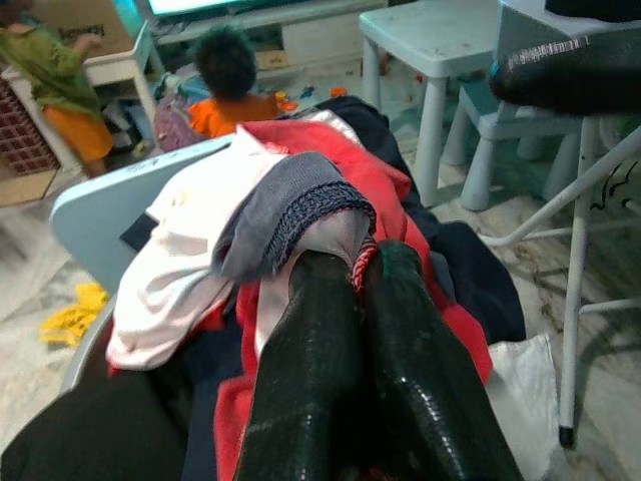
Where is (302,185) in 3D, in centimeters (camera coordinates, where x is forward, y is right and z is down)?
(9.8, -0.5, -1.3)

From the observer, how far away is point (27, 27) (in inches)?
45.72

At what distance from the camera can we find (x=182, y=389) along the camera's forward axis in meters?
0.282

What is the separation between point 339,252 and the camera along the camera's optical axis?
8.8cm

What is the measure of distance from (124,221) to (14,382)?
0.827 metres

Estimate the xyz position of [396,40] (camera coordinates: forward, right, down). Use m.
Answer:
(1.099, 0.193, -0.547)

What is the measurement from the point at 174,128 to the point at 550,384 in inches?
56.98

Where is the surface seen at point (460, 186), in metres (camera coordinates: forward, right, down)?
(1.288, 0.429, -0.173)

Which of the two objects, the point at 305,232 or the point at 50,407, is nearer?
the point at 305,232

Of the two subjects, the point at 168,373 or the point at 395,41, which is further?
the point at 395,41

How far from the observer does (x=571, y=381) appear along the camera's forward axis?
0.802 meters

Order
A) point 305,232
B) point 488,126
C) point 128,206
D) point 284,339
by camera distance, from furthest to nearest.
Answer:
point 488,126
point 128,206
point 305,232
point 284,339

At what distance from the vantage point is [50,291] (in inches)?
44.97

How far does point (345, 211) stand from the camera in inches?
3.50

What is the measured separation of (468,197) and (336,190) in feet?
3.837

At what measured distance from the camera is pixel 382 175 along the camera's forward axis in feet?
0.938

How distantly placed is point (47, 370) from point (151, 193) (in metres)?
0.820

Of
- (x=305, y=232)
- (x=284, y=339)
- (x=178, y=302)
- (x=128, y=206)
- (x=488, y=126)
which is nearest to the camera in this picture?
(x=284, y=339)

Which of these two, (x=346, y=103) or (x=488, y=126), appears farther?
(x=488, y=126)

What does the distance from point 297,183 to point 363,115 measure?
39.3 centimetres

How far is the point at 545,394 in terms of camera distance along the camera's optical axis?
0.997ft

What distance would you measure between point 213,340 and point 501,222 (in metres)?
1.064

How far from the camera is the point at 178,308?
10.60 inches
